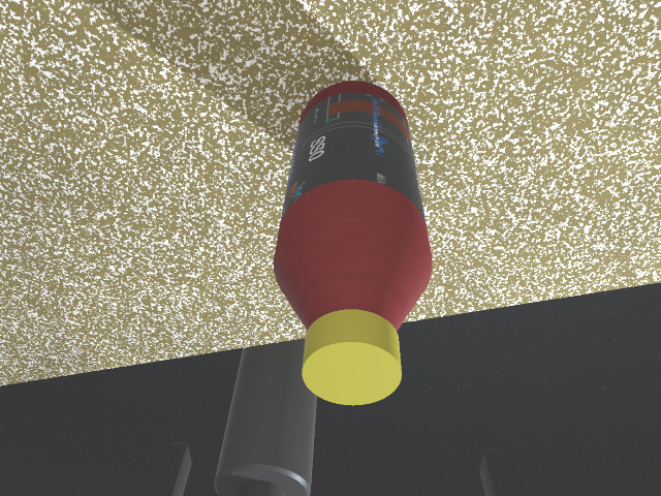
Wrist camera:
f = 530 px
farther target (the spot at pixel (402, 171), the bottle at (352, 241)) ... The spot at pixel (402, 171).
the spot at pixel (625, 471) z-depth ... 206.3 centimeters.
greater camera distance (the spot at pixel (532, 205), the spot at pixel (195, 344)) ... The spot at pixel (195, 344).
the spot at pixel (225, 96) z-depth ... 27.4 centimeters.
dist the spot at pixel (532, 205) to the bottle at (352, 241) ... 17.6 centimeters.
